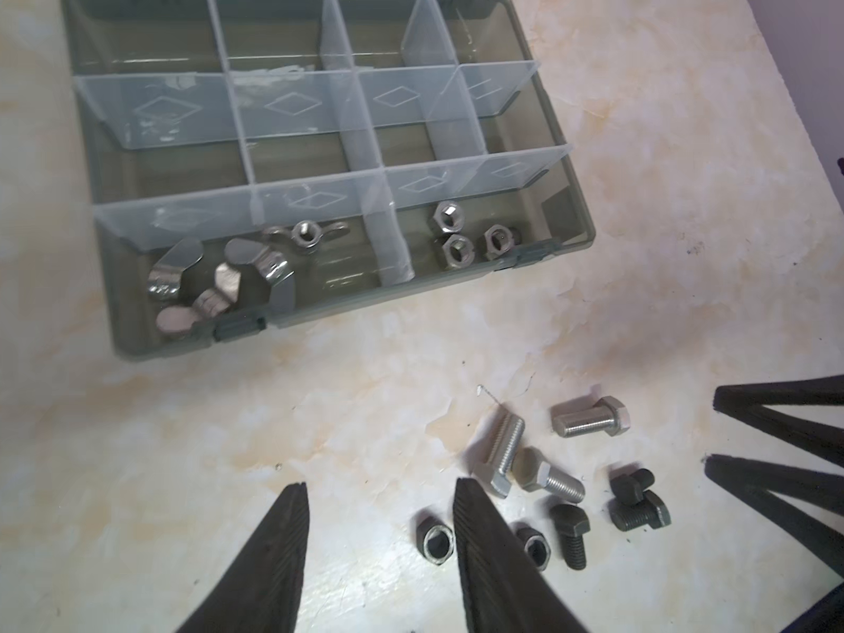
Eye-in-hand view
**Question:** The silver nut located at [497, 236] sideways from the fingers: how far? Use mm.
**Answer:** right 98 millimetres

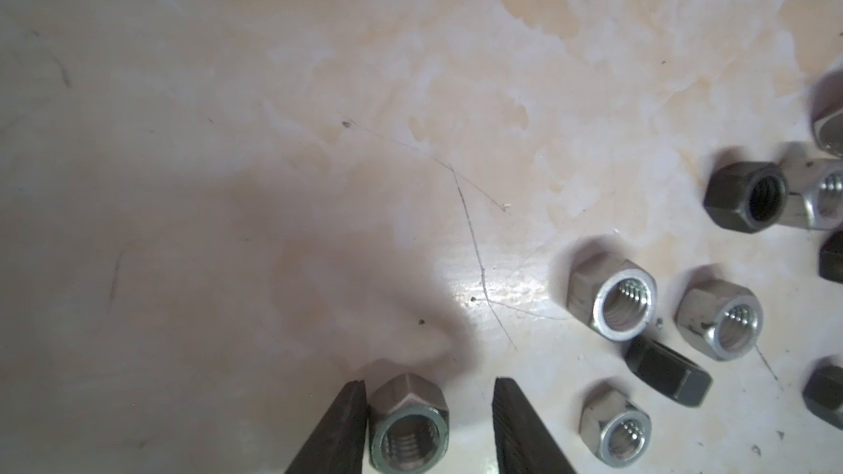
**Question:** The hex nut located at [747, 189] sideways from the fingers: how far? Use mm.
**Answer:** right 107 millimetres

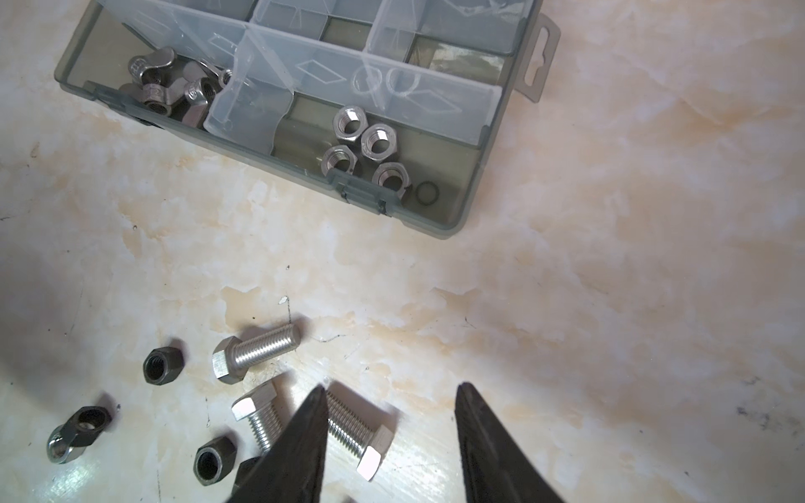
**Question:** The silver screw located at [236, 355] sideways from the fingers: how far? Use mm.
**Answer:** left 97 millimetres

